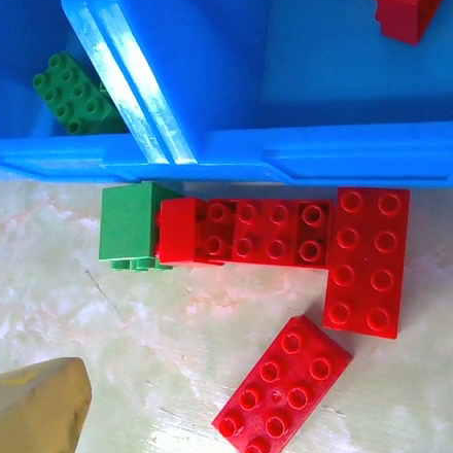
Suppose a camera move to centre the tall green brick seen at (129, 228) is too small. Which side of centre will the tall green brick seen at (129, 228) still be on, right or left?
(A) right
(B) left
B
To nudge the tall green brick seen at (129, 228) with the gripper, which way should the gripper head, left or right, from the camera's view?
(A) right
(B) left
B
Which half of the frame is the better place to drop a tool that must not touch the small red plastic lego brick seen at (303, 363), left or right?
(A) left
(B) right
A
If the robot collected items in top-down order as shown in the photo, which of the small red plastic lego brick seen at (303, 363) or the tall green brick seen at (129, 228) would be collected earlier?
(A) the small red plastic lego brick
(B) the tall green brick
B
